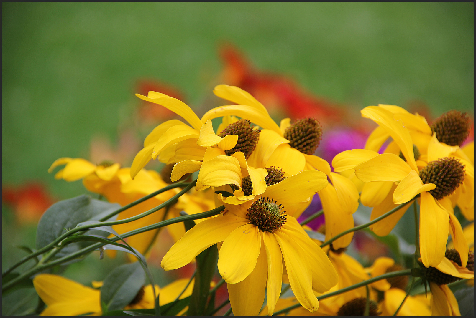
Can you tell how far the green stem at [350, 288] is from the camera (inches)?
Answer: 10.7 in
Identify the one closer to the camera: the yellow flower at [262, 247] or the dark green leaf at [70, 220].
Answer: the yellow flower
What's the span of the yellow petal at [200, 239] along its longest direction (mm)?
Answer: 41 mm
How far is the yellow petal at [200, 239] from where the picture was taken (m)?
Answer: 0.233 m
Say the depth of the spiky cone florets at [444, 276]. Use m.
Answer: 0.288 m
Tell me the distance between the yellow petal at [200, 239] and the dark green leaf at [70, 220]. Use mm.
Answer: 102 mm
